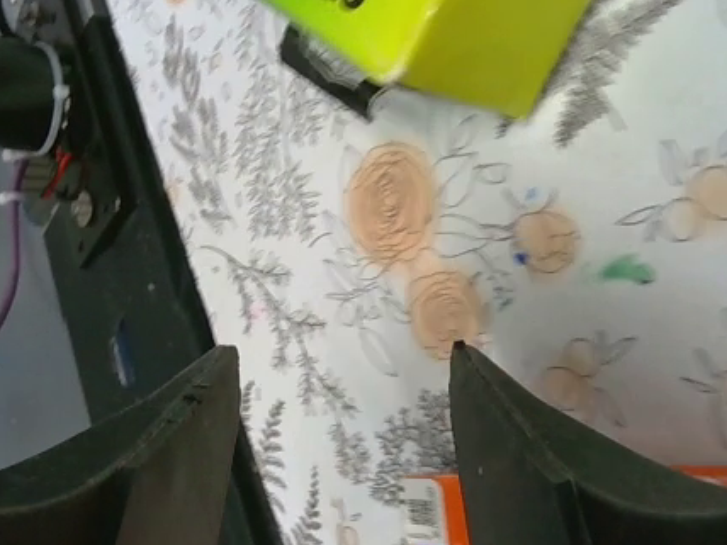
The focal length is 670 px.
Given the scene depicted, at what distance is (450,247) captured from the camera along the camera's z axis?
0.656 feet

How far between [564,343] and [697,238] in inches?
1.65

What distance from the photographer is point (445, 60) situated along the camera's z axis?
0.490 feet

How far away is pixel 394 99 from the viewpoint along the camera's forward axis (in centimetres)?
21.5

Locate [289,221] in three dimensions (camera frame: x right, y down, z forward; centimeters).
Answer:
(-2.8, -1.9, 25.3)

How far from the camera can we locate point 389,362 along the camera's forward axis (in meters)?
0.219

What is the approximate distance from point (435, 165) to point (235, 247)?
0.108m

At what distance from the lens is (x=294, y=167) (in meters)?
0.251

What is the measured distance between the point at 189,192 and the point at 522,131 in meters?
0.173

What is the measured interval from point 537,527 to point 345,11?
0.399 feet

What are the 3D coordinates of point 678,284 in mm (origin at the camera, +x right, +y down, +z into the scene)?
(73, 3, 155)

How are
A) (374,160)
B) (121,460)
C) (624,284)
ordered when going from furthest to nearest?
(374,160)
(624,284)
(121,460)

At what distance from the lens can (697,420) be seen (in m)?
0.152

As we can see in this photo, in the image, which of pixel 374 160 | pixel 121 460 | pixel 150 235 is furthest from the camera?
pixel 150 235

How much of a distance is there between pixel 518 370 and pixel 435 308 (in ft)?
0.109

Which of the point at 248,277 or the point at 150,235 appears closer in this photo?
the point at 248,277

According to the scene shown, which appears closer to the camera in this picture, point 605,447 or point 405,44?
point 605,447

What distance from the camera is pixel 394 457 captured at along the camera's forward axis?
217 mm

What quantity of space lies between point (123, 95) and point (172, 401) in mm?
299

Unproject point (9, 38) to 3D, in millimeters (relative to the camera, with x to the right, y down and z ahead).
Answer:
(-214, -142, 396)

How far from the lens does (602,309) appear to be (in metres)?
0.168

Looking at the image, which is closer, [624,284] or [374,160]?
[624,284]

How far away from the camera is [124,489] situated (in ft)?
0.240
